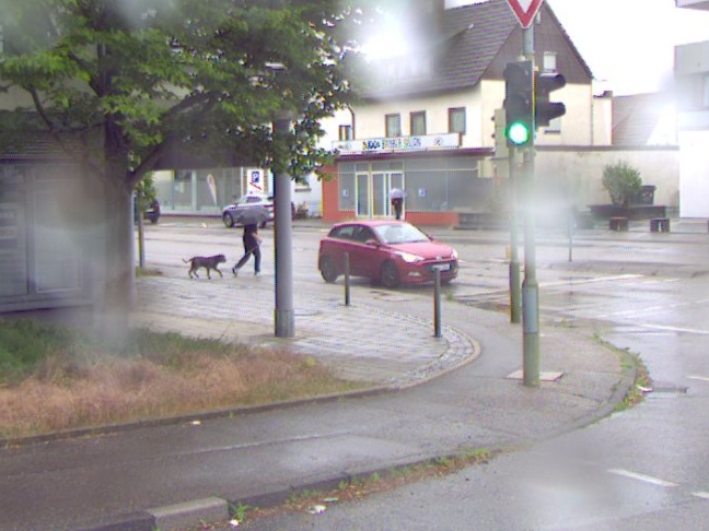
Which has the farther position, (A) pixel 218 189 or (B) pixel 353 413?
(A) pixel 218 189

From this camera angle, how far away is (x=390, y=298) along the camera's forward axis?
1972 centimetres

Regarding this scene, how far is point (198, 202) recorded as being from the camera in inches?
2589

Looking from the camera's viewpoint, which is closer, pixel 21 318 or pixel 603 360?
pixel 21 318

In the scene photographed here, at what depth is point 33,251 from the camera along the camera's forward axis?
13081 mm

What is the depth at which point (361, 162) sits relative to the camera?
54810 millimetres

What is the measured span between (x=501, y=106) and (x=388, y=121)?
46.0m

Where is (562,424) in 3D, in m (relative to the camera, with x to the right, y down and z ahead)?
(1.66, 1.24, 9.05)

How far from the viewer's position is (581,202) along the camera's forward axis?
5160 cm

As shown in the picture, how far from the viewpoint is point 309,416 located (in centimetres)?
833

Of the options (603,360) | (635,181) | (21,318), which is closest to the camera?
(21,318)

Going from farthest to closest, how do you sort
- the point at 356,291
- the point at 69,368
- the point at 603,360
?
the point at 356,291, the point at 603,360, the point at 69,368

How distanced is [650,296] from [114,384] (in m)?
14.5

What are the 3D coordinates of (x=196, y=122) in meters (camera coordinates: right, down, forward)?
(-1.46, -1.26, 9.77)

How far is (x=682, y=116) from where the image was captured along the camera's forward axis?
46373 mm

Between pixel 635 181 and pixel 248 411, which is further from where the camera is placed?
pixel 635 181

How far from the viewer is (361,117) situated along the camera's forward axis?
190 ft

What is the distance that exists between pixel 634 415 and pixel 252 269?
18.1 meters

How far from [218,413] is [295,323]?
7374 millimetres

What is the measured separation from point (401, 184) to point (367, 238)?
24.3 meters

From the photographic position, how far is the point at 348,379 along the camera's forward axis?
9777mm

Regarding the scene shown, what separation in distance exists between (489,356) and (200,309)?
6.28m

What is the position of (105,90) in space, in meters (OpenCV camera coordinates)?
(-2.18, -1.48, 9.20)
